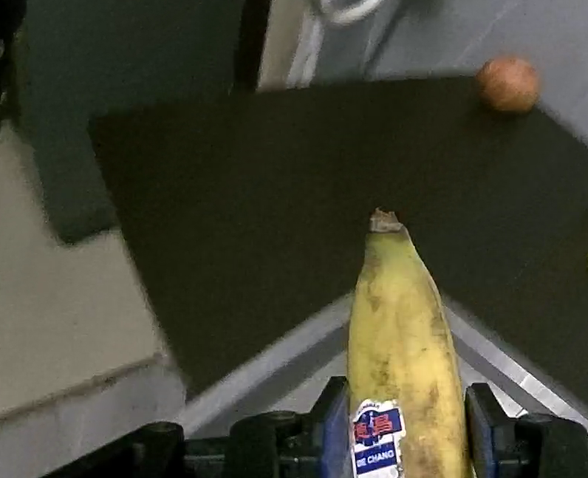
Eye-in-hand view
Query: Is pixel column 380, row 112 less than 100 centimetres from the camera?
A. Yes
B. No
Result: A
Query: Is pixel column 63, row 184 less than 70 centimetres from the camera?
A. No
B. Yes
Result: A
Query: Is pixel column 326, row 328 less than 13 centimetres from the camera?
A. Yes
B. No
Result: B
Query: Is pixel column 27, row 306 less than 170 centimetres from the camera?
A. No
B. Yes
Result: B
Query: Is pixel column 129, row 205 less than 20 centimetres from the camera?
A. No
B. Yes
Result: A
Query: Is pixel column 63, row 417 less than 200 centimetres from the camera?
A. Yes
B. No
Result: A
